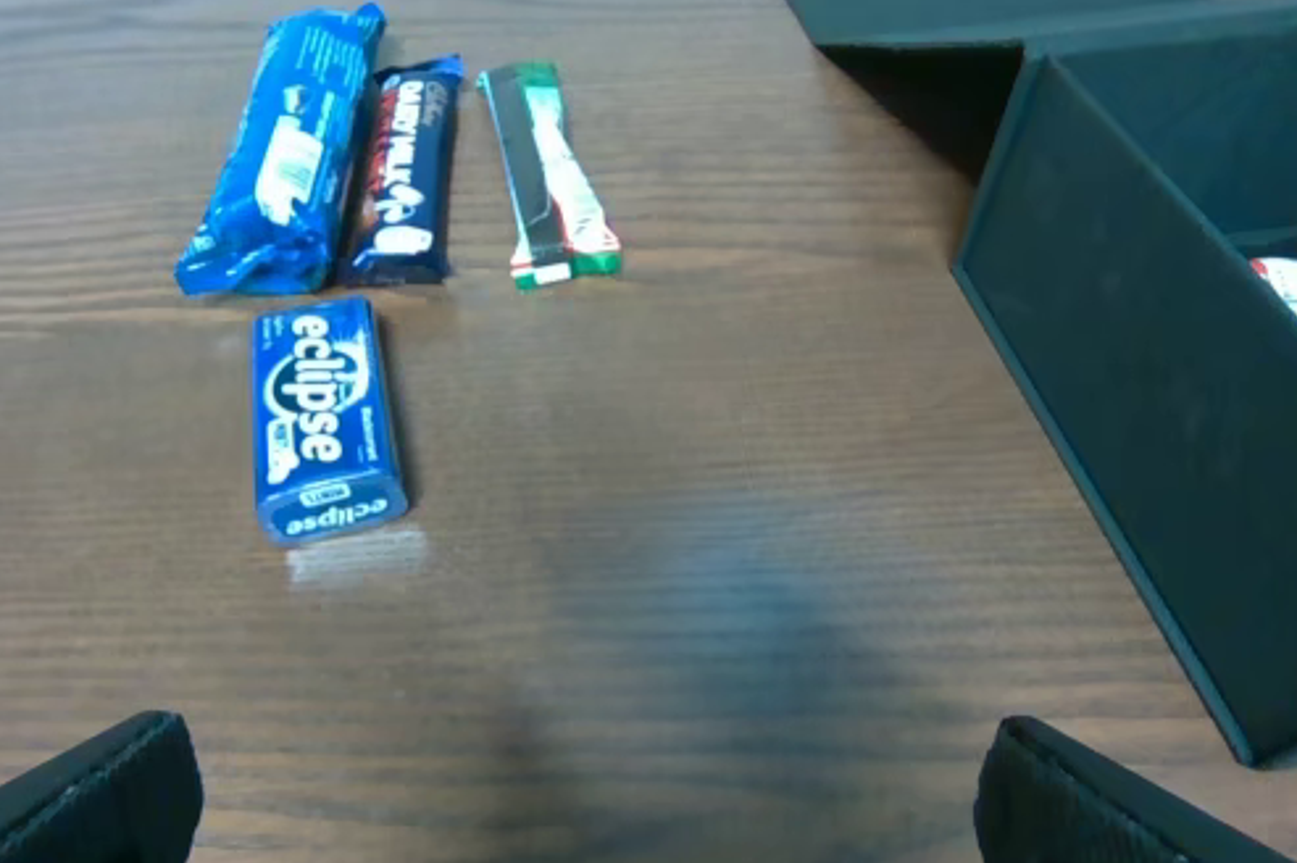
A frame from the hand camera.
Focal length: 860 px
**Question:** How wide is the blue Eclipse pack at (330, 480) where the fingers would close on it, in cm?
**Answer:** 3.8cm.

